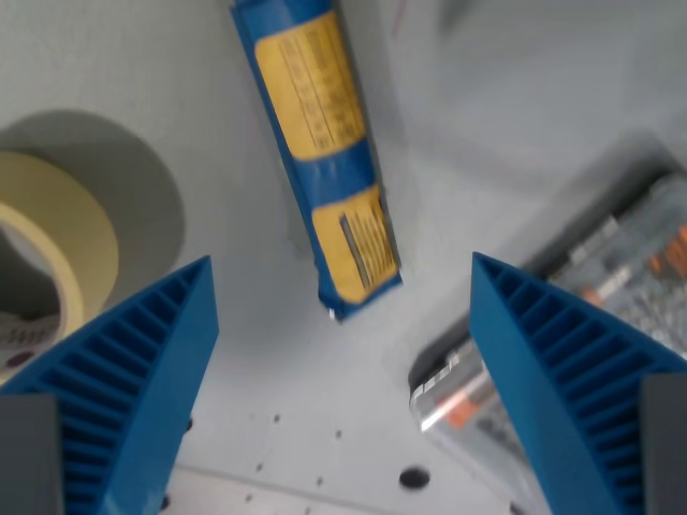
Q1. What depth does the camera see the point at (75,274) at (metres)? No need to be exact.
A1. Roughly 0.27 m from the viewpoint.

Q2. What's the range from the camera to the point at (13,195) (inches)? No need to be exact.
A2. About 10 in from the camera.

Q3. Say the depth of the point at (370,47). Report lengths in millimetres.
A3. Roughly 277 mm from the viewpoint.

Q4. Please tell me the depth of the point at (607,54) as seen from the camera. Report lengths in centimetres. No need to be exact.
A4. 28 cm from the camera.

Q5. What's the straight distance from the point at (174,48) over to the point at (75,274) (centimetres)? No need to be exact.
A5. That's roughly 10 cm.

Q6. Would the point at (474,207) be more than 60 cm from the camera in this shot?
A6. nope

